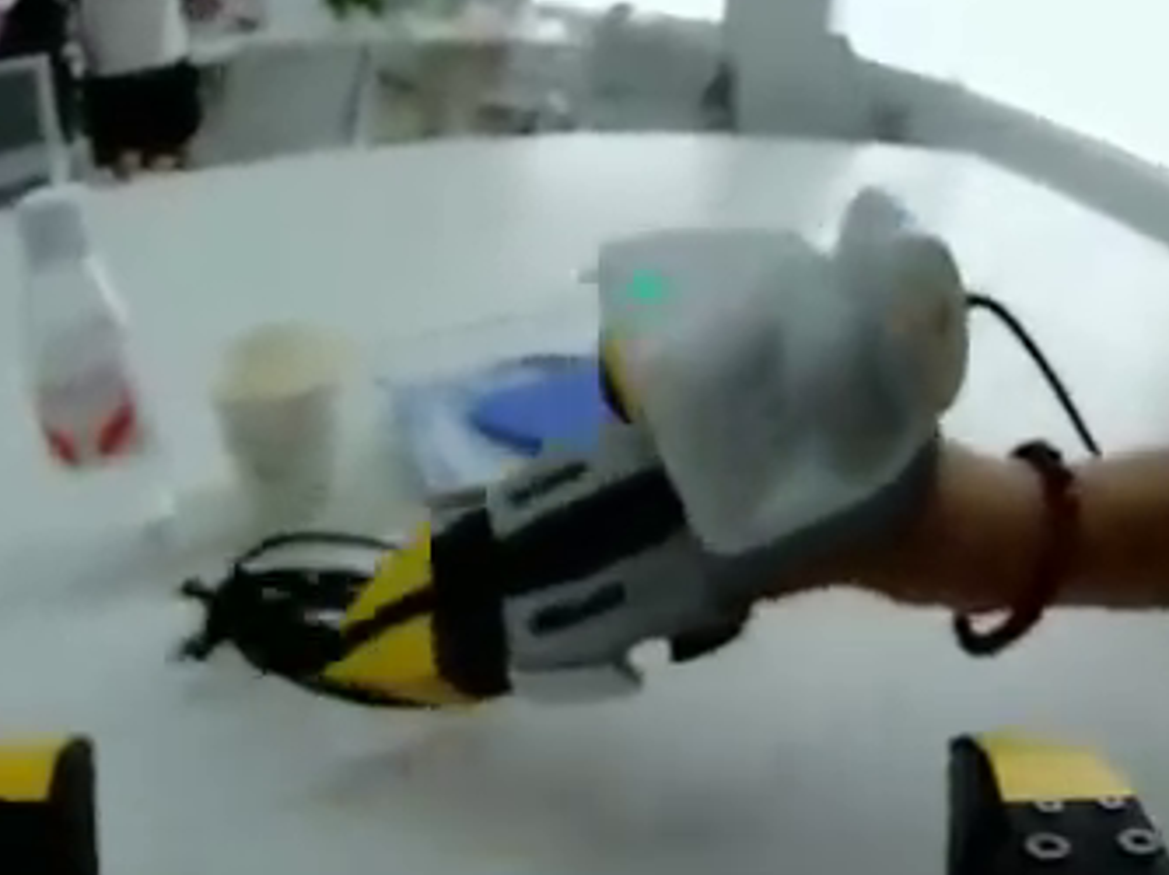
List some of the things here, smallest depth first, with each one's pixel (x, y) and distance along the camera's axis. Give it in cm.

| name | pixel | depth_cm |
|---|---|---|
| dark red bracelet | [1058, 481] | 17.2 |
| clear plastic bottle | [85, 390] | 26.5 |
| beige paper cup | [278, 390] | 31.0 |
| blue plastic packet | [558, 407] | 43.3 |

